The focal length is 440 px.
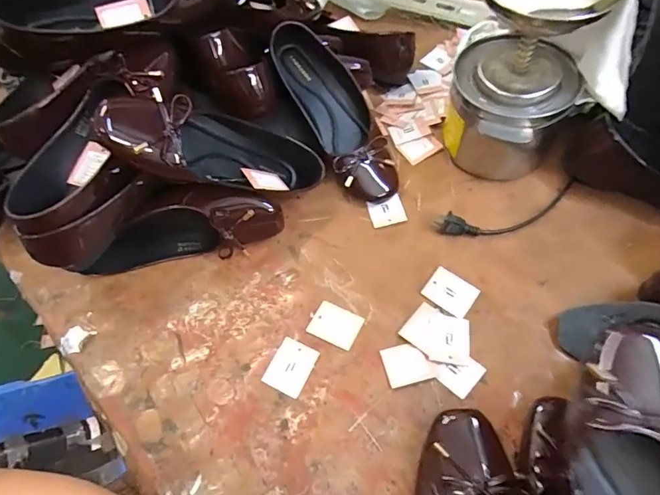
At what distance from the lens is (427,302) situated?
0.470 meters

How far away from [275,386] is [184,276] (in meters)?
0.168

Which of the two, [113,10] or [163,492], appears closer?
[163,492]

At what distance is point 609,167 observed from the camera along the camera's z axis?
1.680 feet

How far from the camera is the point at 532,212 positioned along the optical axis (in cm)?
51.8

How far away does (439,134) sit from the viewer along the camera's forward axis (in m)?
0.578

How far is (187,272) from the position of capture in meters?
0.505

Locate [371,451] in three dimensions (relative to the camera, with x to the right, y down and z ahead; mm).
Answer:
(38, 185, 398)

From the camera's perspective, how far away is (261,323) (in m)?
0.474

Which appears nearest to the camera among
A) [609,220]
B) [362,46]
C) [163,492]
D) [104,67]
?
[163,492]

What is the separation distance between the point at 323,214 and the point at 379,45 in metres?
0.255

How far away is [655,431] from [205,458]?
0.353 m

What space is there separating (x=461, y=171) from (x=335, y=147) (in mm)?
164

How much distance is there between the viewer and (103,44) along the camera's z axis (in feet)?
1.447

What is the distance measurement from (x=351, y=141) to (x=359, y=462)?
0.375 metres

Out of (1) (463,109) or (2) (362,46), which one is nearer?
(1) (463,109)

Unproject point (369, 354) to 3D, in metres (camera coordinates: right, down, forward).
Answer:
(0.040, 0.109, 0.445)

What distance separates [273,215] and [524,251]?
28.7 centimetres

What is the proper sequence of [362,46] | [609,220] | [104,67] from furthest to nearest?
1. [362,46]
2. [609,220]
3. [104,67]

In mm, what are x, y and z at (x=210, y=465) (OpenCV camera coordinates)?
(-110, 200, 403)

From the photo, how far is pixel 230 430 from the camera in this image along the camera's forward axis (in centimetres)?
41.7

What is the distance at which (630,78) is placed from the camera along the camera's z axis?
0.451 meters

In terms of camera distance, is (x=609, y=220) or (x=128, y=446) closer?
(x=128, y=446)
